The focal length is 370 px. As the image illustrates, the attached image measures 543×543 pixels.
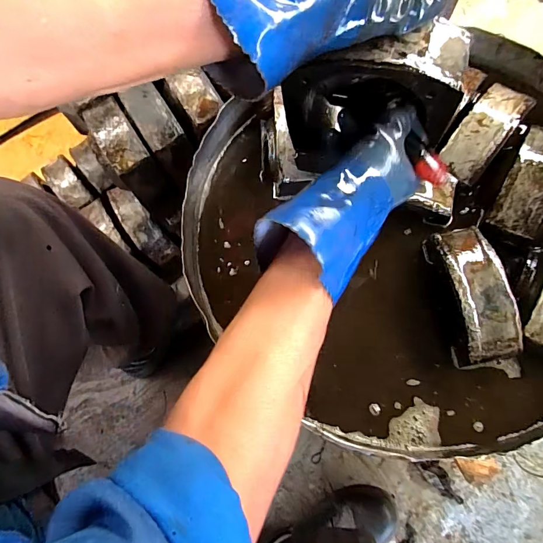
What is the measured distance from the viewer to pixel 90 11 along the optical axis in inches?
8.70

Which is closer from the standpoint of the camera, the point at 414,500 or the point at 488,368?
the point at 488,368

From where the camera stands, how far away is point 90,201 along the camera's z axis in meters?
0.787

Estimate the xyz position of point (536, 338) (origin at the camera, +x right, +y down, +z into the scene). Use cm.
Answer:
(28.9, 7.3, 40.7)

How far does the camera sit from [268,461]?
0.241 metres

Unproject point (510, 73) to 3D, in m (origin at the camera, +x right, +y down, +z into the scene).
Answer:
(0.351, -0.291, 0.550)

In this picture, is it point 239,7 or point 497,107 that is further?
point 497,107

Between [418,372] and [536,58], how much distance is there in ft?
1.533

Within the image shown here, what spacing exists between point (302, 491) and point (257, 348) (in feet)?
1.794

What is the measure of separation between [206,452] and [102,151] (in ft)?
1.722

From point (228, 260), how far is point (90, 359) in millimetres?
507

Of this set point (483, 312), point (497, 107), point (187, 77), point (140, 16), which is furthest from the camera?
point (187, 77)

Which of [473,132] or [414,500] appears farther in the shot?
[414,500]

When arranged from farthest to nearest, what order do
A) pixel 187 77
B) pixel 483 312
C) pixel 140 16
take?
pixel 187 77, pixel 483 312, pixel 140 16

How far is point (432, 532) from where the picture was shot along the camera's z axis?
2.119 ft

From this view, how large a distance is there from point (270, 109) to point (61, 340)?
448 mm

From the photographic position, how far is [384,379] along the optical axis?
1.453 ft

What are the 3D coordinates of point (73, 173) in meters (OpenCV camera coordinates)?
(-0.426, -0.212, 0.806)

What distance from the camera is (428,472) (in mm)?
663

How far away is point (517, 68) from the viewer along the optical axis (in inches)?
21.29

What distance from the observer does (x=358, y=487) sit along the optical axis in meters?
0.675

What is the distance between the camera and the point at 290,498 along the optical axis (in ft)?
2.255

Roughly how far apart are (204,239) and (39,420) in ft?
0.948
